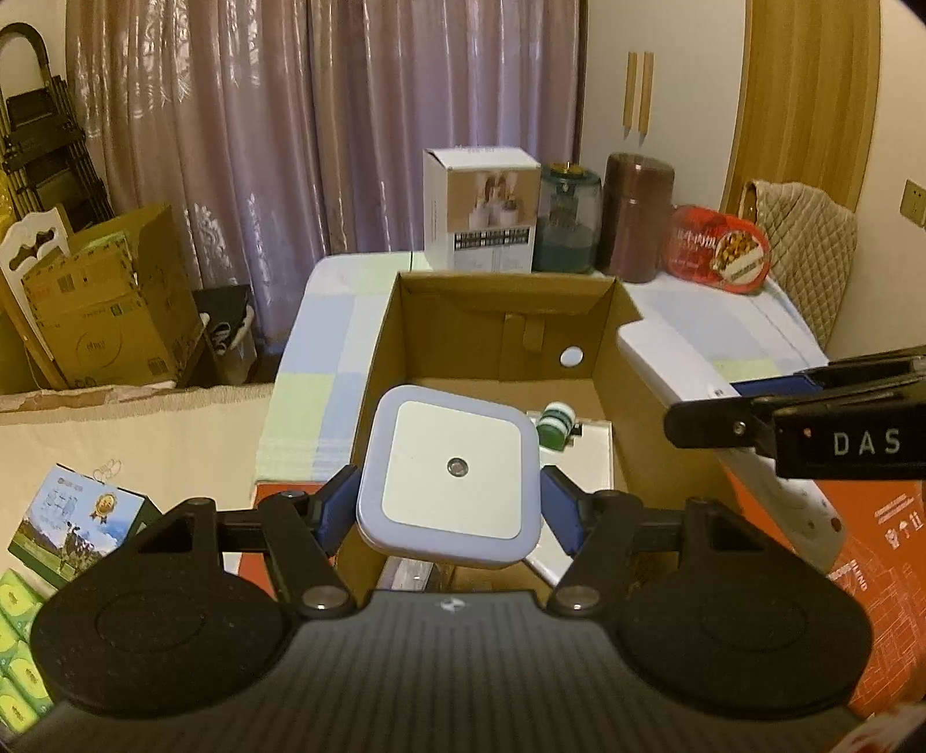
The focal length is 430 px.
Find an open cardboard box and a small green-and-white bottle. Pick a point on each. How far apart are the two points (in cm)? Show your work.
Open cardboard box: at (498, 300), depth: about 40.0 cm
Small green-and-white bottle: at (555, 426), depth: about 37.3 cm
Difference across the image: about 12.4 cm
Depth difference = 40.0 - 37.3 = 2.7 cm
Straight-line distance = sqrt(difference across the image^2 + depth difference^2) = sqrt(12.4^2 + 2.7^2) = 12.7 cm
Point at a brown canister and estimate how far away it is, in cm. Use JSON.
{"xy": [636, 218], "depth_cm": 58.3}
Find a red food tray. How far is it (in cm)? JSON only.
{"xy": [719, 245], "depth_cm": 60.7}
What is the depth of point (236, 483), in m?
0.665
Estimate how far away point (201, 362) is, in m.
1.133
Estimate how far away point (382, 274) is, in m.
0.645
